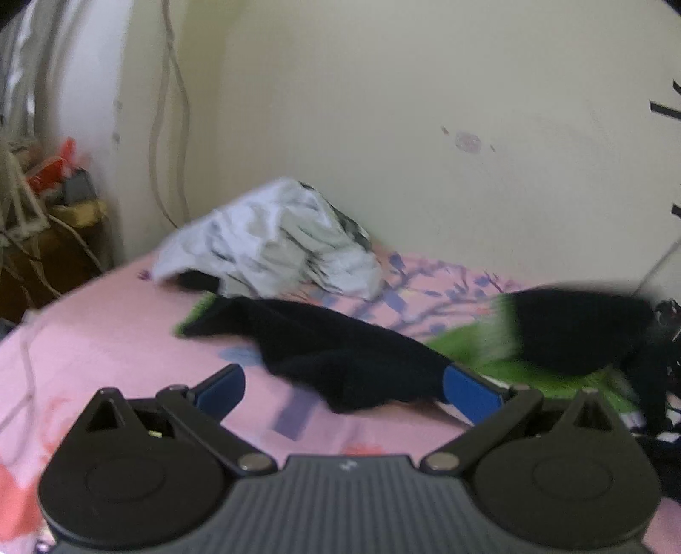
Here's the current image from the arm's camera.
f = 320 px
Prompt: Find the difference in distance from the camera, the cream wall at 426,107 versus point 107,302. Measure in mm. Roughly is fine. Tell me briefly.
Response: Depth difference is 107 millimetres.

Prompt: How far does point 260,44 lie from the point of view of this shot? Measure in mm. Roughly is fine. Tell me briefly.
Response: Roughly 411 millimetres.

Prompt: Looking at this photo, what's the depth of the pink floral bedsheet at 107,341? Measure in mm. Roughly is fine. Tell me briefly.
Response: Around 253 millimetres.

Prompt: Tell me how far into the scene point 406,117 sits, measured from the camera. Measure in mm. Roughly is fine. Tell me briefly.
Response: 422 millimetres from the camera.

Prompt: I wonder if point 358,294 is further away from the camera than point 192,352.
Response: Yes

Prompt: Determine the distance from the cream wall at 426,107 to the pink floral bedsheet at 107,341. Measure in mm. Roughly is fine. Tell me briefly.
Response: Straight line: 510 millimetres.

Prompt: Can you estimate how far point 593,163 is from point 406,117? Measure in mm. Roughly is fine. Tell me briefly.
Response: approx 308 millimetres

Prompt: Depth estimate for point 476,434, please. Measure in mm. Roughly is fine. Tell me briefly.
Response: Its depth is about 69 millimetres.

